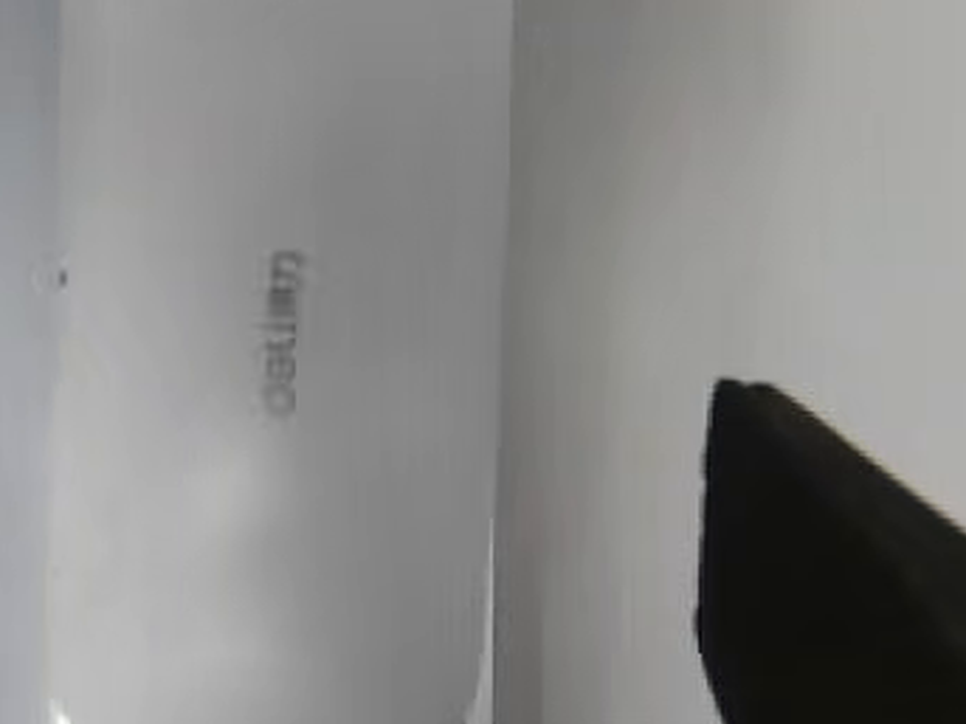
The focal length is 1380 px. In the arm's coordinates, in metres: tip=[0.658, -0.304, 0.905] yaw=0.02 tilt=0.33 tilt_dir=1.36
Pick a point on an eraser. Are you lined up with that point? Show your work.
Eraser: at (280, 345)
Spot straight below the gripper: (282, 318)
Gap right in the image ~ 0.000 m
Gap up in the image ~ -0.003 m
Image right, in the arm's axes = (cos(yaw), sin(yaw)) = (cos(0.02), sin(0.02)) = (1.000, 0.020)
Image up, in the arm's axes = (-sin(yaw), cos(yaw)) = (-0.020, 1.000)
Move = gap right * image right + gap up * image up = 0.000 * (1.000, 0.020) + (-0.003) * (-0.020, 1.000) = (0.000, -0.003) m
Goal = tip + move = (0.658, -0.304) + (0.000, -0.003) = (0.658, -0.307) m
Length of the move = sqrt(0.000**2 + (-0.003)**2) = 0.003 m
Lined up (within 0.02 m)? 0.003 < 0.02, so yes
